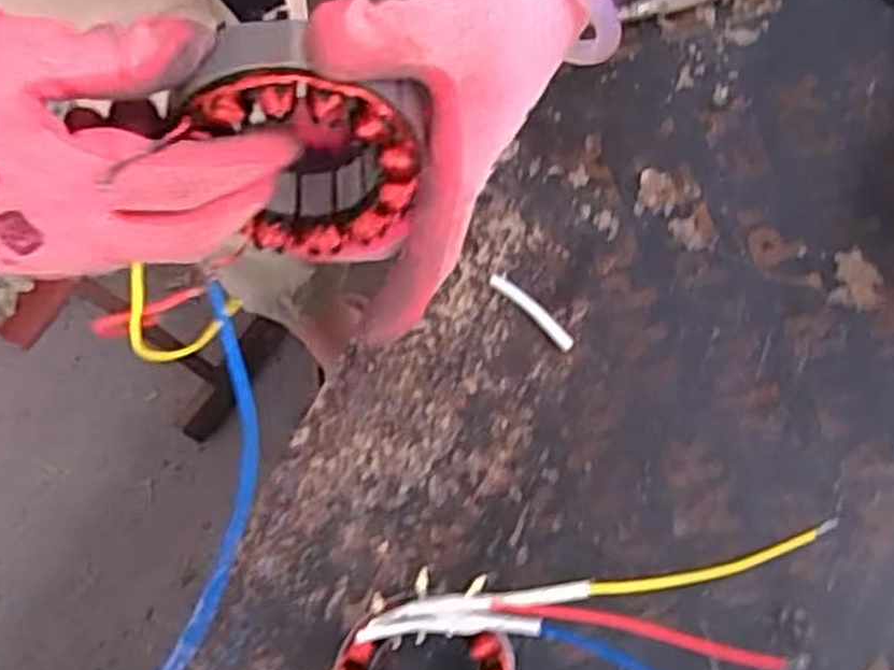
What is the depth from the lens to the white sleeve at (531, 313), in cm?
49.7
